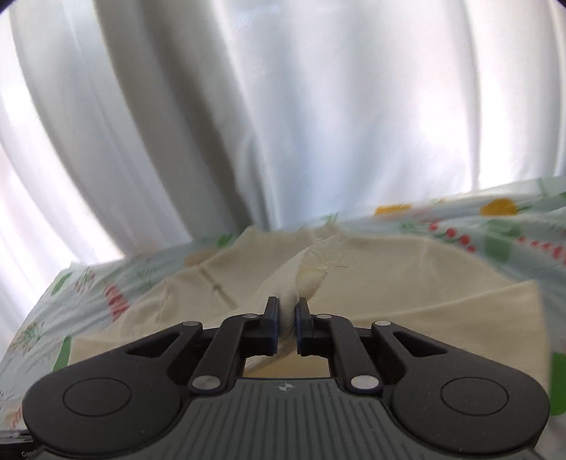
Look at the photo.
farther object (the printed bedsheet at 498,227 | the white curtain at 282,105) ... The white curtain
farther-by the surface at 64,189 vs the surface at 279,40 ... 145mm
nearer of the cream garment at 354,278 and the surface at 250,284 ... The cream garment at 354,278
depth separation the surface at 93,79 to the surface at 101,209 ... 134mm
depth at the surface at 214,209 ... 414mm
